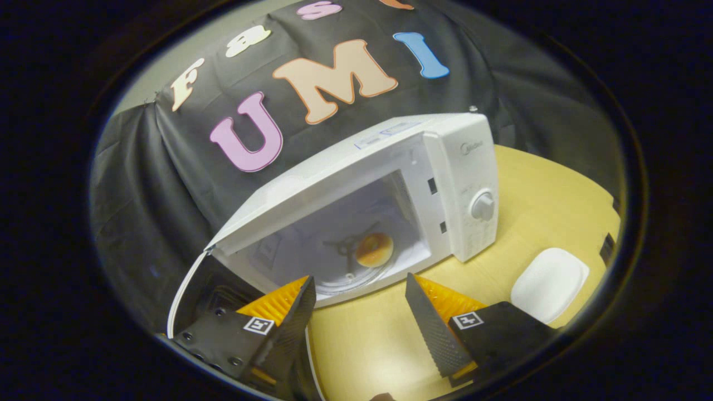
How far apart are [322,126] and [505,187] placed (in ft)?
1.932

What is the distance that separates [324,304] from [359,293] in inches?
3.15

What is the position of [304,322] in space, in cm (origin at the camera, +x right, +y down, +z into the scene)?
(-3.7, 9.3, 9.4)

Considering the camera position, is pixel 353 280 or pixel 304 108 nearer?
pixel 353 280

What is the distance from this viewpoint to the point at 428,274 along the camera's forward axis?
10.90 inches

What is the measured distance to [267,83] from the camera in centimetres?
42.0

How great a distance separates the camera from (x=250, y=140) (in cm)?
52.6

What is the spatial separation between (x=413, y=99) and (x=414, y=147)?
0.515 m

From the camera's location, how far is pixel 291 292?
0.112 metres

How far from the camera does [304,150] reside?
573 mm

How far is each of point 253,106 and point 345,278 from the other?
676 mm

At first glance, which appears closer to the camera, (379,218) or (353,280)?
(353,280)

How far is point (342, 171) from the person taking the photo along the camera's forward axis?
0.174 meters

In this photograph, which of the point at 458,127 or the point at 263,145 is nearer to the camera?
the point at 458,127

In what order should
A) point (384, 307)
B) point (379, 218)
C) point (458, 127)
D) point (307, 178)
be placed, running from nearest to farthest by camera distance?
point (458, 127) < point (307, 178) < point (384, 307) < point (379, 218)

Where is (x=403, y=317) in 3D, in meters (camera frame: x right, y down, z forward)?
(0.073, 0.204, 0.224)

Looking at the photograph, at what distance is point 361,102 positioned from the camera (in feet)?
1.654

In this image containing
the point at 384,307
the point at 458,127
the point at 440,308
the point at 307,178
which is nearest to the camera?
the point at 440,308

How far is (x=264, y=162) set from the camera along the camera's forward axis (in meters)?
0.577

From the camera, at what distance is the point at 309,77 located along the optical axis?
0.428 meters

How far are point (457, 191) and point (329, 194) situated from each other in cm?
14.2

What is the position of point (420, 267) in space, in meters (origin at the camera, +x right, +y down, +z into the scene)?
(0.109, 0.123, 0.278)

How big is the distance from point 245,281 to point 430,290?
0.251 m
